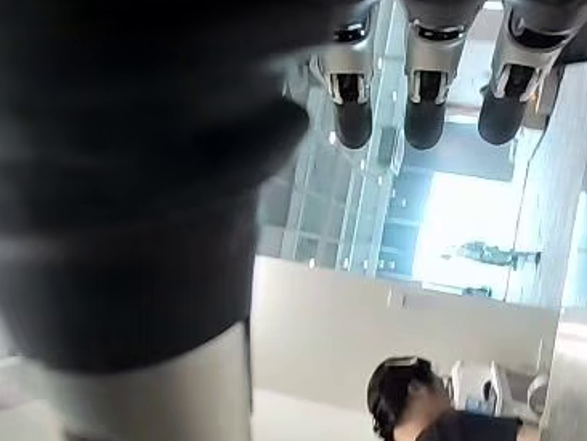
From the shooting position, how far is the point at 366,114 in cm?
19.4

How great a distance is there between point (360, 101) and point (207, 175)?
5.57 inches

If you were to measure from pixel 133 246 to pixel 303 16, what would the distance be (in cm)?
3.2

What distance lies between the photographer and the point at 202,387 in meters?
0.070

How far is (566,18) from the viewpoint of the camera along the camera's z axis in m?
0.095

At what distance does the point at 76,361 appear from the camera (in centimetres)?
6.5

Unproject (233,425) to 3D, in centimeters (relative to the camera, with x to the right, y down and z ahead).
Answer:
(-0.9, 3.2, 7.6)

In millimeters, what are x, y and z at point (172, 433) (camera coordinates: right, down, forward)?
(-17, 30, 71)

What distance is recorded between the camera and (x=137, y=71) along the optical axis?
4.9 centimetres

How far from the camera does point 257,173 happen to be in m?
0.059

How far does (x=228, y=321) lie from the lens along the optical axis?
0.225 feet

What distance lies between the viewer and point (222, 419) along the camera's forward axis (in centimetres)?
7.4

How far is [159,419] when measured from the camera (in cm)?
6.9

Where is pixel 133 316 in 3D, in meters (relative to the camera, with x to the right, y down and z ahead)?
(-0.019, 0.012, 0.062)

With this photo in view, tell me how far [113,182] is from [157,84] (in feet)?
0.037
